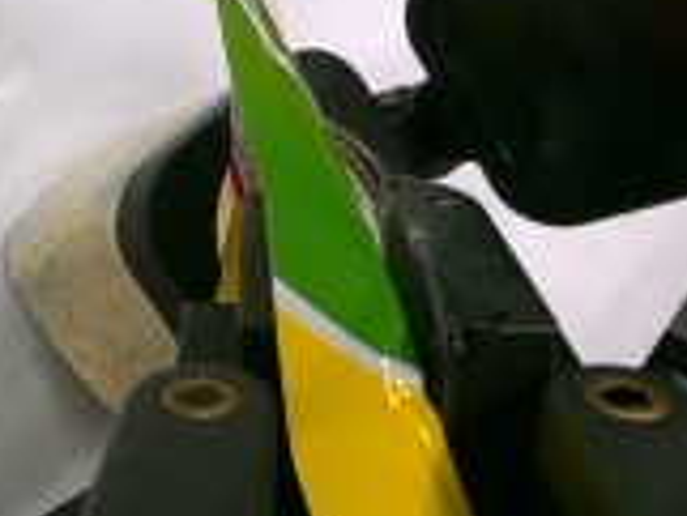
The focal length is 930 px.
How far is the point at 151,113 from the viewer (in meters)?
0.28

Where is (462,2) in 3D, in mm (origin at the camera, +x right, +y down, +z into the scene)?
(27, -58, 213)

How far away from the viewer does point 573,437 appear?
0.07 m

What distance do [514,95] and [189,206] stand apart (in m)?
0.08

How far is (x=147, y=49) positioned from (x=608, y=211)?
14.3 cm

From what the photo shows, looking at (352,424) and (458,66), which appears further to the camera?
(458,66)

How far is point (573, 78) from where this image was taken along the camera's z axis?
21.1 centimetres

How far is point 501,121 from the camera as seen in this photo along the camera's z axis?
225mm

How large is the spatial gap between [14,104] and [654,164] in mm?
165

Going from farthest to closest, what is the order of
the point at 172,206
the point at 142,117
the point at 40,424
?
the point at 142,117 → the point at 40,424 → the point at 172,206

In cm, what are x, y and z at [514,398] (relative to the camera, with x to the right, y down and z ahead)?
(1.5, 1.2, 8.4)

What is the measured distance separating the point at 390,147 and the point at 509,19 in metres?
0.04

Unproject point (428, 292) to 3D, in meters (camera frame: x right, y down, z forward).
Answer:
(0.008, 0.003, 0.090)

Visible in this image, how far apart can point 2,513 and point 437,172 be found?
0.14 m

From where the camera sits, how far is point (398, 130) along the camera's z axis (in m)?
0.23

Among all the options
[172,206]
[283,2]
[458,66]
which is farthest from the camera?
[283,2]

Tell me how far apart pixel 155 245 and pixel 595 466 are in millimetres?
127

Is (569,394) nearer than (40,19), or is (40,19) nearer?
(569,394)

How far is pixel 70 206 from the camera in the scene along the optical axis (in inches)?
9.42

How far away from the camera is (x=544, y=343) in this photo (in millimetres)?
83

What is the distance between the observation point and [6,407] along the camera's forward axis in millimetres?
237

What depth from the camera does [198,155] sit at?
0.19m
